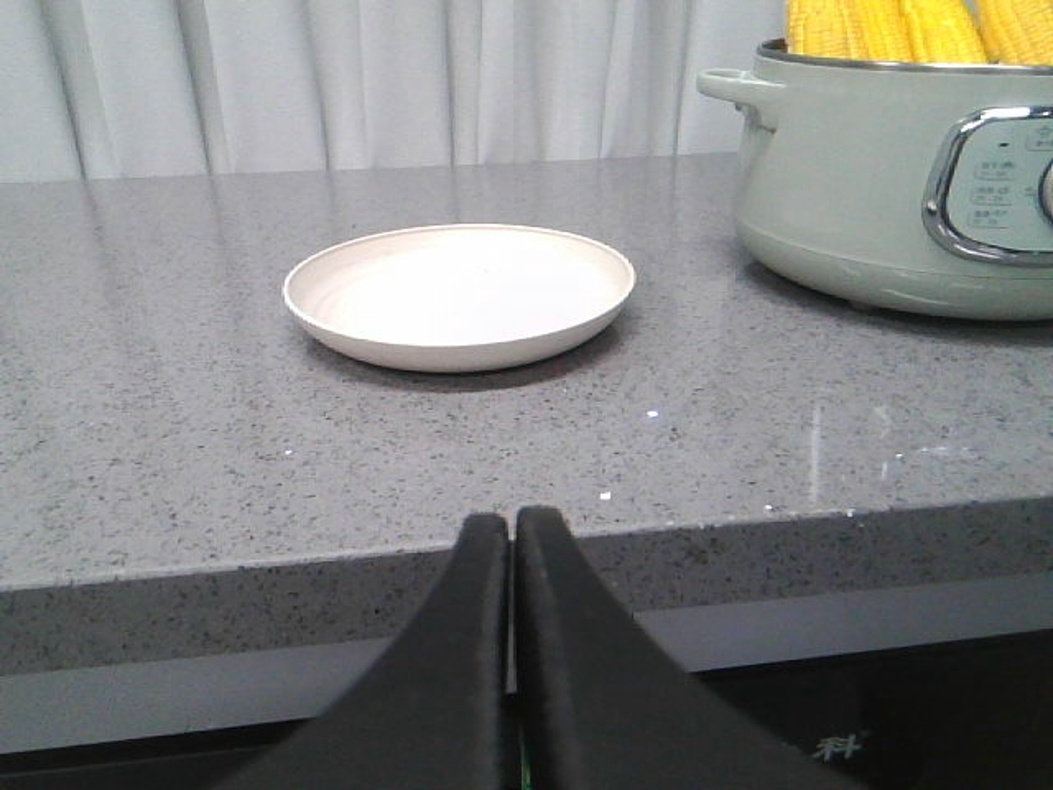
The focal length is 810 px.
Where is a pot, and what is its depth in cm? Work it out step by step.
Pixel: (894, 190)
Edges: (865, 303), (887, 64)
Apparent span = √((887 - 865)² + (303 - 64)²) = 240 px
True span ≈ 12.2 cm
Depth = focal length · true span / apparent span = 810 · 12.2 / 240 = 41.2 cm
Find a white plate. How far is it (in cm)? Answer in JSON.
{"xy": [440, 297], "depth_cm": 48.6}
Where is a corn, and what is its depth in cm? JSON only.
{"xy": [941, 28], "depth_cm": 51.8}
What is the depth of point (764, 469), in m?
0.325
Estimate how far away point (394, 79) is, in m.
0.819
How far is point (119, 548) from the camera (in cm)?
28.8
